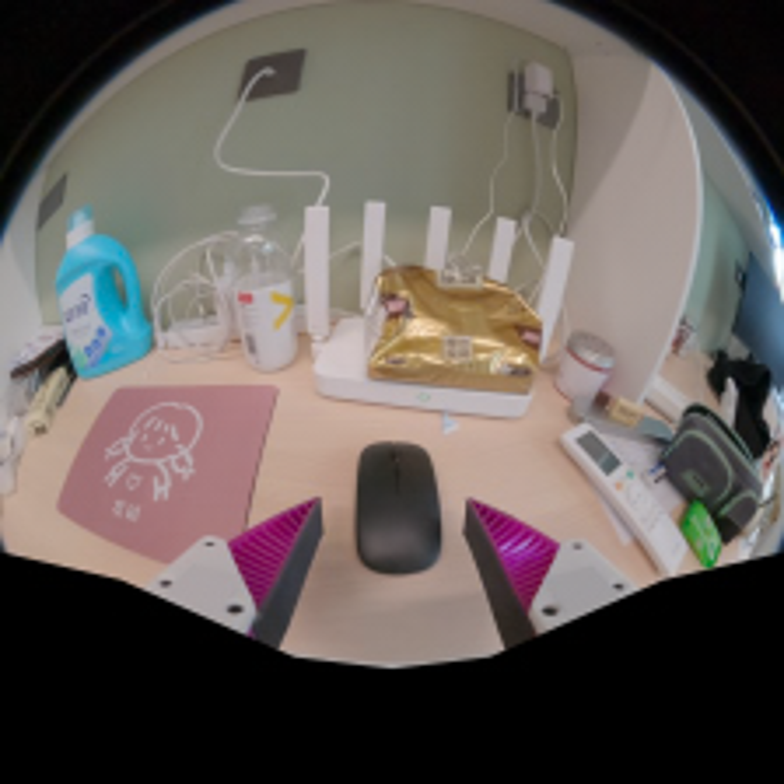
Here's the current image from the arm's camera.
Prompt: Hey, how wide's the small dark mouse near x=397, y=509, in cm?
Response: 5.2 cm

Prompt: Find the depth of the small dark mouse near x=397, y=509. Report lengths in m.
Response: 0.182 m

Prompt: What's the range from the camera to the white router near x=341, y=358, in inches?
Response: 12.1 in

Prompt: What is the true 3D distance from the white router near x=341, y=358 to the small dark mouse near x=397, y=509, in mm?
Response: 174 mm

